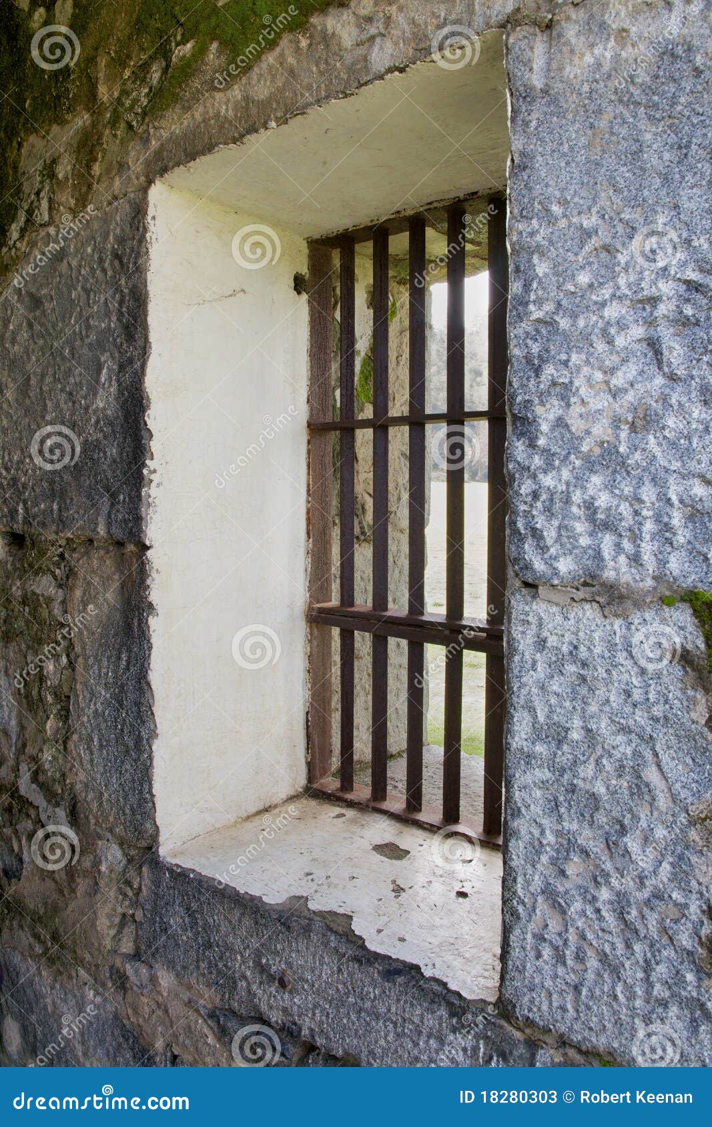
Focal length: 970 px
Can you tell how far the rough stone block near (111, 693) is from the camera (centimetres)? 166.5 cm.
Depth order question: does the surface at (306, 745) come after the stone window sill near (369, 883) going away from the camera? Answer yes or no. Yes.
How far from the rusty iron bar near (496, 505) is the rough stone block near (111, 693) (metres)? 0.730 m.
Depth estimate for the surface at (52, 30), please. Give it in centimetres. 176.4 cm.
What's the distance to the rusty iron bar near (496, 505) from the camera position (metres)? 1.604 m.
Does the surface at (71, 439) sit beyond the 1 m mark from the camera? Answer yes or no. Yes.
